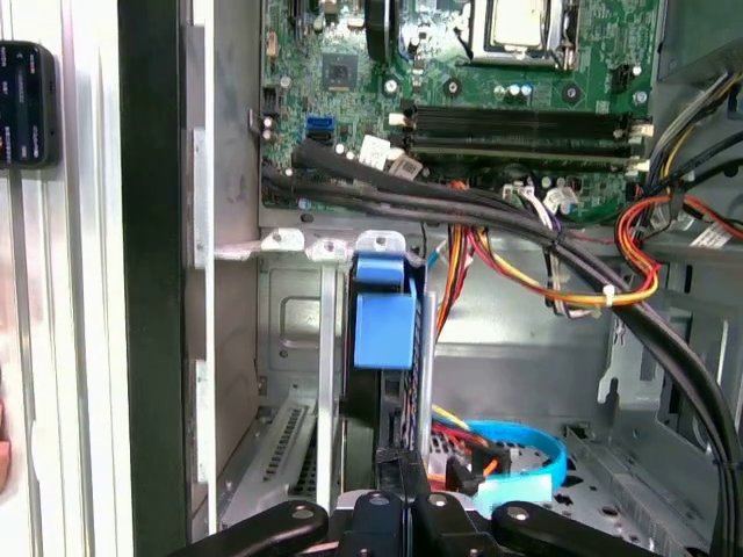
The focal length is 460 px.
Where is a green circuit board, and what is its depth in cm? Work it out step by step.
Pixel: (615, 28)
Edge pixels: (262, 84), (651, 84)
Span in pixels = 651 - 262 = 389 px
True span ≈ 24.5 cm
Depth = focal length × true span / span in pixels = 460 × 24.5 / 389 = 29.0 cm
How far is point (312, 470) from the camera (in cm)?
23.5
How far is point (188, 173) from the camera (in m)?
0.145
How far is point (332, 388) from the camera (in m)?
0.169
